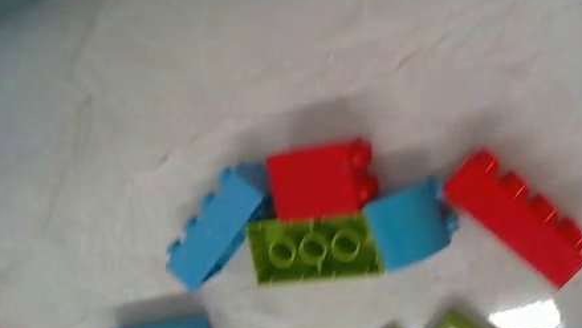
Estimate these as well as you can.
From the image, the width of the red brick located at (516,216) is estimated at 1.0 inches.
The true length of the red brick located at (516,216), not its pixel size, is 2.5 inches.
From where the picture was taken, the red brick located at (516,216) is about 8.3 inches away.
